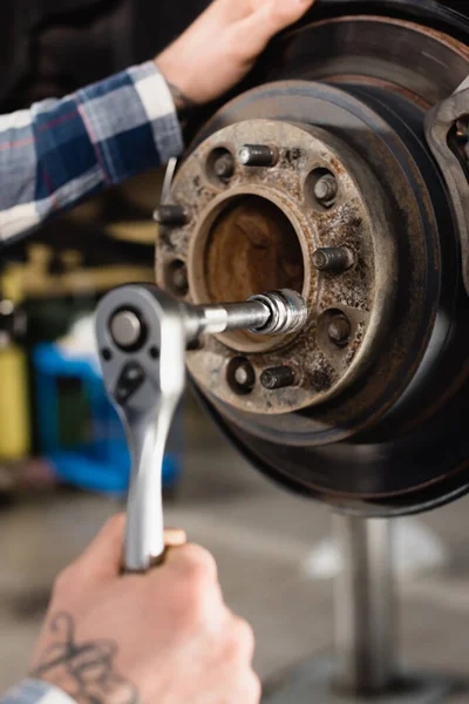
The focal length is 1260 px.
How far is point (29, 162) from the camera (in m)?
0.891
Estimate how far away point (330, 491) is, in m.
0.832
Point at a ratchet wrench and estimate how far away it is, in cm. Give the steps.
Pixel: (161, 383)
Endpoints: (123, 566), (191, 305)
Apparent size = sqrt((191 - 123)^2 + (566 - 305)^2) = 270 px
Actual size ≈ 13.0 cm
Depth = focal length * actual size / apparent size = 1260 * 13.0 / 270 = 60.7 cm
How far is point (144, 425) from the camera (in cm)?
61.0
